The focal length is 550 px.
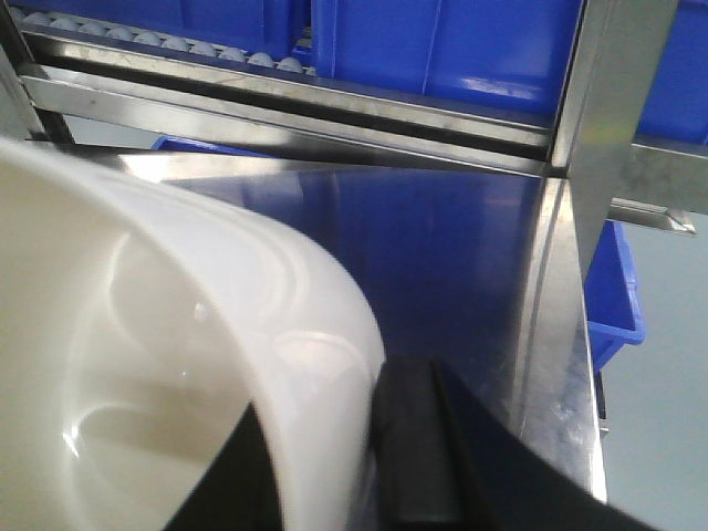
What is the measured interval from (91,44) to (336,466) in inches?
24.41

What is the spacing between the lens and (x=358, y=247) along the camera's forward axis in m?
0.468

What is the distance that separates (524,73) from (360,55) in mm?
165

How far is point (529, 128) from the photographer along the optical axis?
1.751ft

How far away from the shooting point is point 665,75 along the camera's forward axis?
0.512m

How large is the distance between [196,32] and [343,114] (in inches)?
8.90

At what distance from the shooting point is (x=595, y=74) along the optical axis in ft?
1.500

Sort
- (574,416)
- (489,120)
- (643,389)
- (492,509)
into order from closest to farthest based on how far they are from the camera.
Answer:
(492,509) → (574,416) → (489,120) → (643,389)

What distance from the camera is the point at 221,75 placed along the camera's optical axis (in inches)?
22.20

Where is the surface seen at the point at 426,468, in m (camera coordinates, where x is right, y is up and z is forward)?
(0.011, -0.033, 0.083)

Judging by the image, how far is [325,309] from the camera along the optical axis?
108mm

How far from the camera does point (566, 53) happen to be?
511mm

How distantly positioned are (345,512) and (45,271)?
11.2 centimetres

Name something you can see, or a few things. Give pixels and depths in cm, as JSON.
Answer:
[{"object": "white bin", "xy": [166, 364], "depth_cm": 16.7}]

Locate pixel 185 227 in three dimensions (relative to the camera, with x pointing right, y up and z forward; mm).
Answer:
(-30, 4, 98)

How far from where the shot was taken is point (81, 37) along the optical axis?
595mm

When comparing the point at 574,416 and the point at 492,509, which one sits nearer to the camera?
the point at 492,509

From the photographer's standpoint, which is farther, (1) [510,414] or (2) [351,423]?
(1) [510,414]
